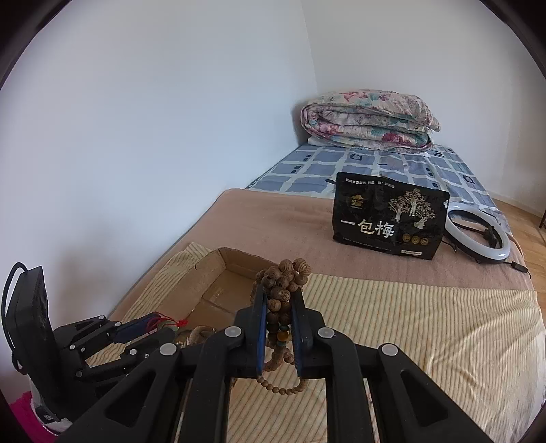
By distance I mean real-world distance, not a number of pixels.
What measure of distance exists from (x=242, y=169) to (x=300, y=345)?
0.74 m

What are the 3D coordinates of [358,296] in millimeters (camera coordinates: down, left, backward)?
(101, -141, -325)

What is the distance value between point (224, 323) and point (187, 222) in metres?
0.35

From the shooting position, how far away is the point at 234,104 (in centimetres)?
61.2

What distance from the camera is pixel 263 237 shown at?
49.0cm

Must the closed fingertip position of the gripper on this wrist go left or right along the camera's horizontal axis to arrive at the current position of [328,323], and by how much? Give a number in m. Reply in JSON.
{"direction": "right", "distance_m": 0.083}

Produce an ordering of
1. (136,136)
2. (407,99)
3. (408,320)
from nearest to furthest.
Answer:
(408,320) → (136,136) → (407,99)

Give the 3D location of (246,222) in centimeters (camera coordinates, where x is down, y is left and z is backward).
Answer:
(-3.8, 7.5, -54.7)

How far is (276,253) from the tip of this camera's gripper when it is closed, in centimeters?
31.3

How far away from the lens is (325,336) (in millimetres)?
70

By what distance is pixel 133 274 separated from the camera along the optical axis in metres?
0.43

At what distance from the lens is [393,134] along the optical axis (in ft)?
2.77

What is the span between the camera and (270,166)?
910 mm

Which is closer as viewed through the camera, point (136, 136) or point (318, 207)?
point (136, 136)

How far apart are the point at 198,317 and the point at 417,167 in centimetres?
98.3

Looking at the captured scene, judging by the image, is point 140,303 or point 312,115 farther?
point 312,115

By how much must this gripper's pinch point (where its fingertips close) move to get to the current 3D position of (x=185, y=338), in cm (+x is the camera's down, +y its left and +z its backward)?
(13.4, 15.0, -16.9)

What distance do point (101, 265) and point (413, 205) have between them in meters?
0.66

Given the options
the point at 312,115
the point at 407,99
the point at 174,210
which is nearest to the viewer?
the point at 174,210

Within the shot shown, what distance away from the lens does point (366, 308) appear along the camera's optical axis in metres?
0.30

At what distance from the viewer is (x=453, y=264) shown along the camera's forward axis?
32.4cm

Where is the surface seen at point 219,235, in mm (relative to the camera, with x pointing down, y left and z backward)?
(-2, 138, -514)

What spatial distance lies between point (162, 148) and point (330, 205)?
0.47 metres

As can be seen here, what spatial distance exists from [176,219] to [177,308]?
0.954 ft

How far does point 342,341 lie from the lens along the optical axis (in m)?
0.07

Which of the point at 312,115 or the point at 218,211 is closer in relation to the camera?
the point at 218,211

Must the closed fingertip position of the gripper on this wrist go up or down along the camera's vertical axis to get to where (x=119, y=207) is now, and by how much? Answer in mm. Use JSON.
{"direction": "up", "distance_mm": 103}
